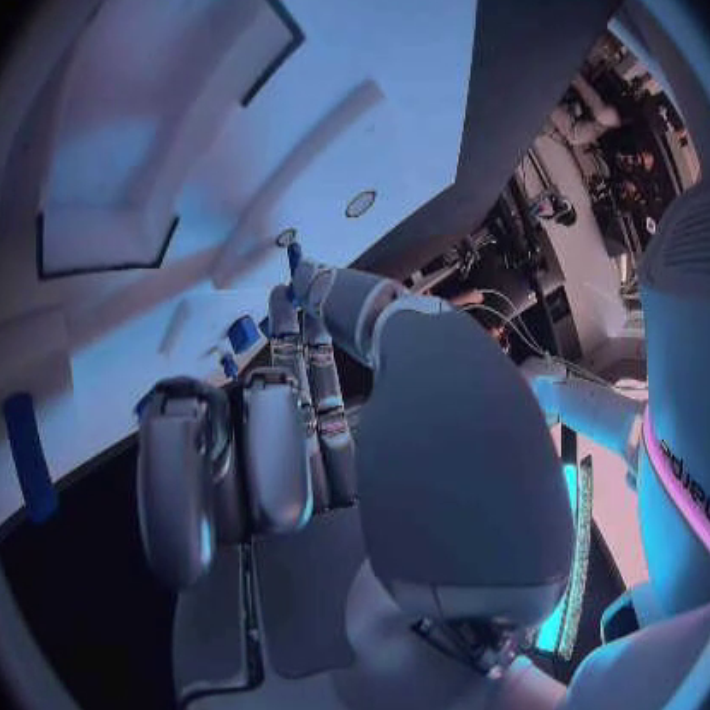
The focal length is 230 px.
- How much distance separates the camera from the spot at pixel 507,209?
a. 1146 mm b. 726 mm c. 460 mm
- c
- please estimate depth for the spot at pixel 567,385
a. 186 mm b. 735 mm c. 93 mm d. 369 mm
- d
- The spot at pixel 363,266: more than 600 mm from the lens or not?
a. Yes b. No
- b
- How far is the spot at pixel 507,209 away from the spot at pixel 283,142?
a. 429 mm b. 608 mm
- b
